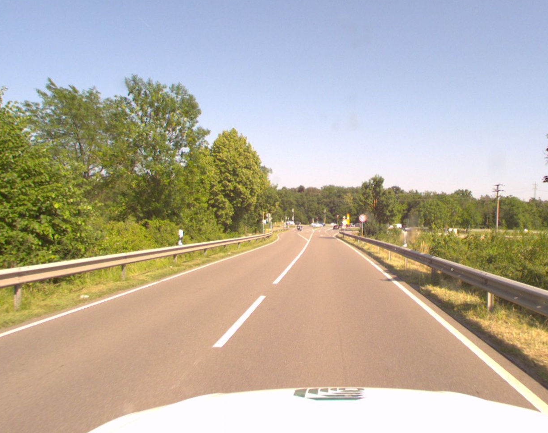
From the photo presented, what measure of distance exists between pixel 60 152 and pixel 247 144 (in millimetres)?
24974

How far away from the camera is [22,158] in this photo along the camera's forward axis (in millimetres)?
12607

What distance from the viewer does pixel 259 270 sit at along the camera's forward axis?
14.9 m

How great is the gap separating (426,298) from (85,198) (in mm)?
11309

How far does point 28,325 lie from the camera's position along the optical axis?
23.9ft

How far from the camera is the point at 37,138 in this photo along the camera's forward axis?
13.1m

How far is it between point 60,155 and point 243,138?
25.1m

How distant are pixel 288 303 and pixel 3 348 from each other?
4515 mm

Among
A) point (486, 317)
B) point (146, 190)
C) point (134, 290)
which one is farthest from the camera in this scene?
point (146, 190)

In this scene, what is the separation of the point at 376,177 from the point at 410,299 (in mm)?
41532

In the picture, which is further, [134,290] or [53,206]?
[53,206]

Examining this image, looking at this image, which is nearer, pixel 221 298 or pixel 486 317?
pixel 486 317

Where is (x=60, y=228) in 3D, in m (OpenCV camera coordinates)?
(-5.85, 0.36, 12.86)

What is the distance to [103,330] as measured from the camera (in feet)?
22.1

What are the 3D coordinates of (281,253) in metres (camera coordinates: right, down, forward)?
(0.54, 2.04, 23.79)

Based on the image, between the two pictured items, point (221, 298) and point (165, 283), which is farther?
point (165, 283)

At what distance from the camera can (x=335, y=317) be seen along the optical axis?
693 centimetres

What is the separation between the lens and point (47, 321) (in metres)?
7.49

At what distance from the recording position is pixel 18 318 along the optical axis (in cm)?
759

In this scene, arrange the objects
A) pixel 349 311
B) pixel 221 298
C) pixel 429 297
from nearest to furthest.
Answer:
1. pixel 349 311
2. pixel 429 297
3. pixel 221 298

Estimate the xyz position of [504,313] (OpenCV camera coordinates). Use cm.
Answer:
(403, 167, 710)

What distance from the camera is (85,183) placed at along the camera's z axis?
1458 cm

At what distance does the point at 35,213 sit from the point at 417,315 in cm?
1059
